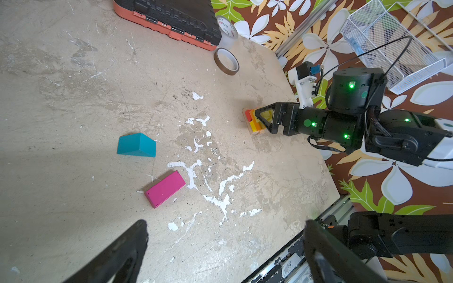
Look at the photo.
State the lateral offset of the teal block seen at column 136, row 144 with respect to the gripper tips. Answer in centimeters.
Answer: Left: 14.1 cm
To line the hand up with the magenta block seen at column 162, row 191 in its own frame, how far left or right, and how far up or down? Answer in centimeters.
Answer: Left: 10.0 cm / down: 9.9 cm
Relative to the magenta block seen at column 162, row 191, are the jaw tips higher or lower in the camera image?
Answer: Lower
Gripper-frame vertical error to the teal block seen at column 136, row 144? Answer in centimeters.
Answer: Down: 3.3 cm
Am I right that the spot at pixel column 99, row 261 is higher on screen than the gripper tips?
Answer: No
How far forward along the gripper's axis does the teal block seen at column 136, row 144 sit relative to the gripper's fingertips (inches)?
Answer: 6.5 in
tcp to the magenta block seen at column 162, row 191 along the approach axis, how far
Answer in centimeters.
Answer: 13.7 cm
